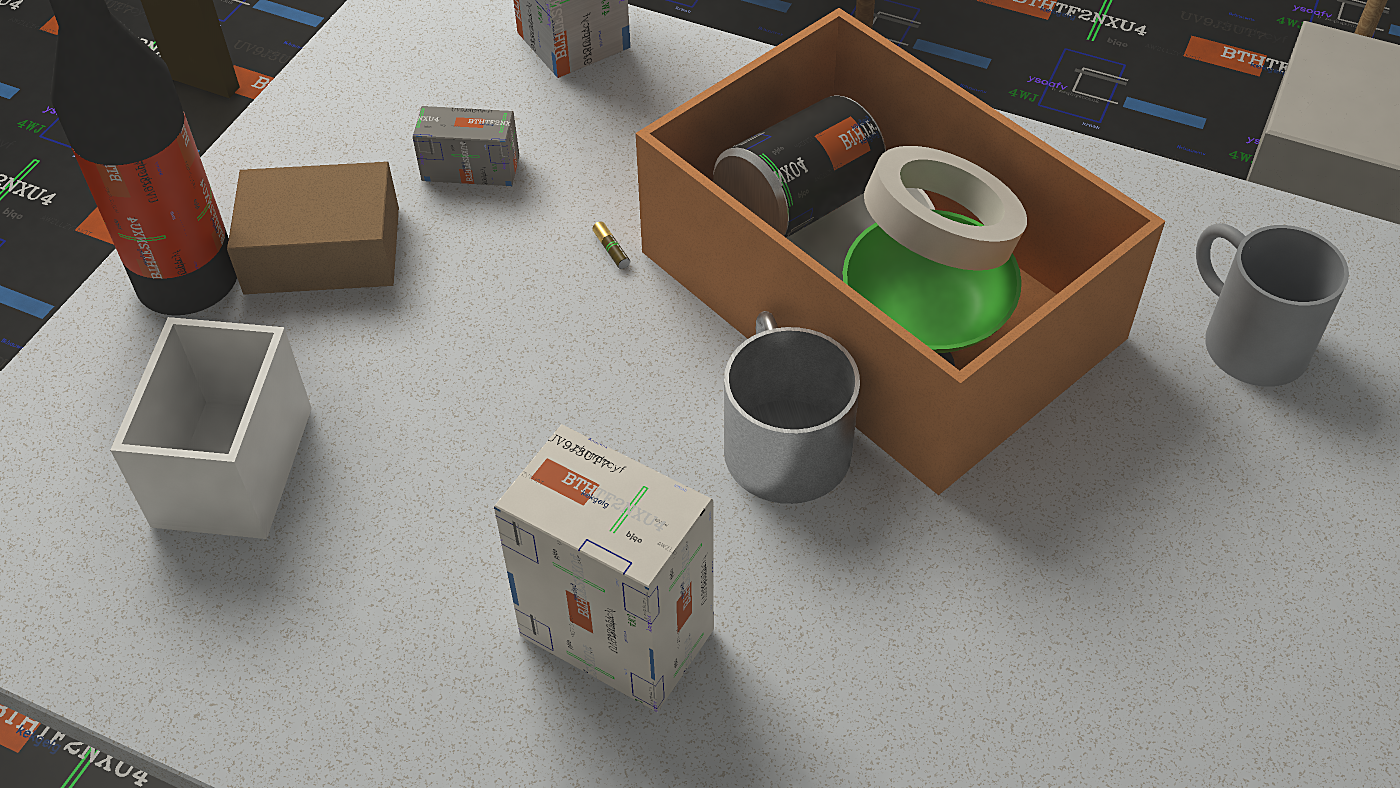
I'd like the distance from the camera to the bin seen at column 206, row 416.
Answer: 108 cm.
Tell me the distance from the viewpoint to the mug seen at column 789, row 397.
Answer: 108 cm.
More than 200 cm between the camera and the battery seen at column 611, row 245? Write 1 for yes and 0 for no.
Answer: 0
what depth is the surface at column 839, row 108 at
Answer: 111 cm.
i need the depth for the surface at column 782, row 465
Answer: 100 cm.
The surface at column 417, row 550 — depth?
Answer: 101 cm.
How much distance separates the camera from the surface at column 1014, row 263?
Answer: 106 cm.
